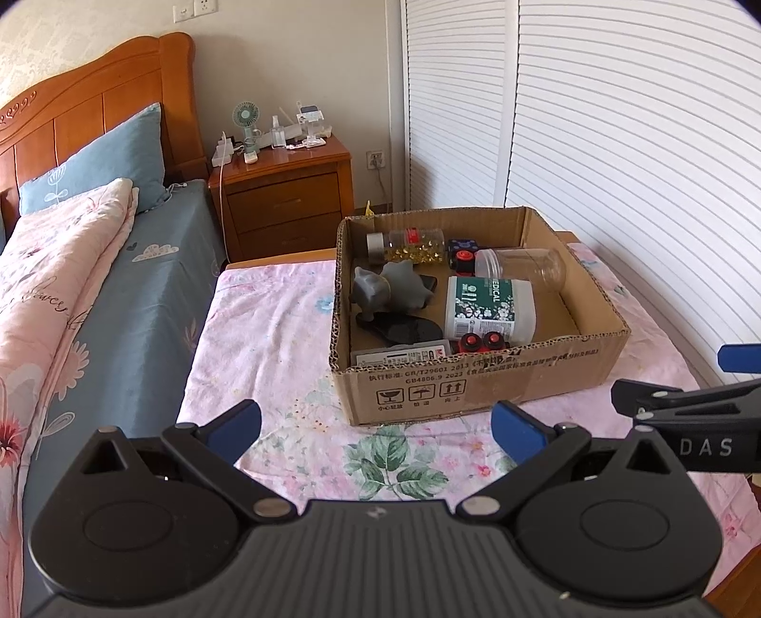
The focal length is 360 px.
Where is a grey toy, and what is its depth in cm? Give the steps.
Pixel: (397, 288)
Edges: (350, 296), (422, 281)
Span in the image = √((422 − 350)² + (296 − 281)²) = 74 px
True span ≈ 7.3 cm
Depth = focal length × true span / span in the image = 360 × 7.3 / 74 = 35.5 cm
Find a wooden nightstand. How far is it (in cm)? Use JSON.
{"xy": [286, 202], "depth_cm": 112.0}
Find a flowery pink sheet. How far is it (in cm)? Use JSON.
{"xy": [262, 346], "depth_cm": 37.1}
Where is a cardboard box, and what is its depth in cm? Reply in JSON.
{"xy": [397, 398], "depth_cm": 26.6}
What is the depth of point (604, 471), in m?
0.064
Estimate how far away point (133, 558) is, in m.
0.038
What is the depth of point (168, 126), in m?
0.959
